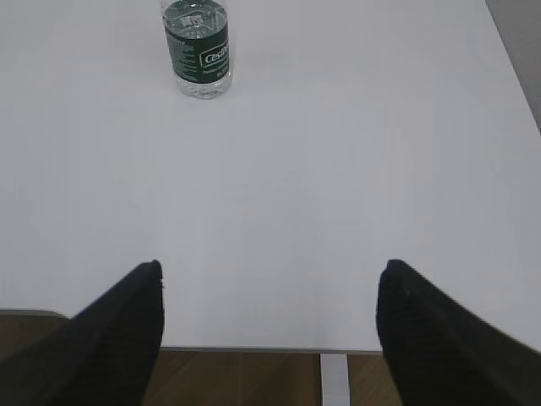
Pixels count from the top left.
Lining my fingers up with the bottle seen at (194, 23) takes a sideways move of 2.3 in left.
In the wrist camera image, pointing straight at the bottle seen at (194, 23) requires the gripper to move up.
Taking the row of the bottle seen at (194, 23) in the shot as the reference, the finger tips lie below it.
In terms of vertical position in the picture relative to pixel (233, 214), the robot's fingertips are further down.
